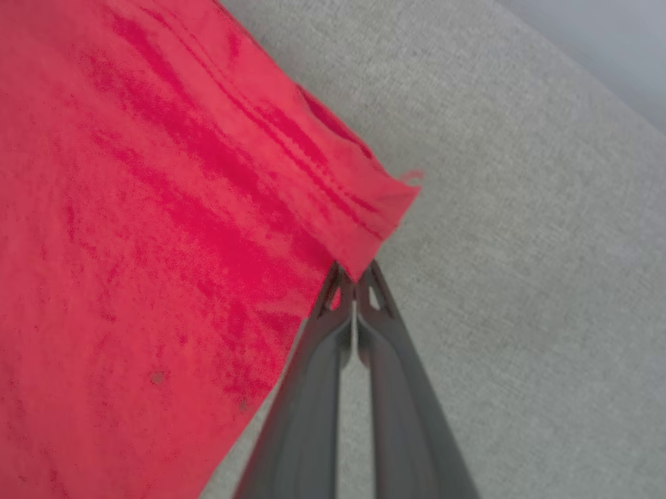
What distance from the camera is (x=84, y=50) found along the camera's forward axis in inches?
5.85

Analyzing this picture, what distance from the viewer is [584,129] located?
16.9 centimetres

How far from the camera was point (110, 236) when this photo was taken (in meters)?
0.154

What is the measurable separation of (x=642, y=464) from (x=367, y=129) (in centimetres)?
25.1

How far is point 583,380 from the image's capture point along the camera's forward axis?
6.89 inches

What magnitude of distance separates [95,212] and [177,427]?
0.106 metres

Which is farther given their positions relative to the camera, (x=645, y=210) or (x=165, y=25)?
(x=645, y=210)

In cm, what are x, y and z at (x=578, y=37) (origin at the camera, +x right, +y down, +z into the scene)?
(23.4, -20.3, 30.2)

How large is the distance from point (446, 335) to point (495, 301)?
30mm

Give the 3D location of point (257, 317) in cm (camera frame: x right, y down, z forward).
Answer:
(-3.5, 3.1, 15.8)

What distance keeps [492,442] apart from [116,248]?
208 millimetres

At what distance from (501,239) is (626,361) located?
10.5 cm

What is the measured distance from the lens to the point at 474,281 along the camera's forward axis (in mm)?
165

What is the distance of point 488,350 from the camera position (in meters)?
0.169

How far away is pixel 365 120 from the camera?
0.158 m

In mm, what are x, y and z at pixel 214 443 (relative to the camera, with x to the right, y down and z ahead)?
(-56, 92, 161)

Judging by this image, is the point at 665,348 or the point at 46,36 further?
the point at 665,348

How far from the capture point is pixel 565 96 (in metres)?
0.168

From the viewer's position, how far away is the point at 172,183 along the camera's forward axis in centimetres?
15.4

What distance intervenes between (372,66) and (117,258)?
146 mm
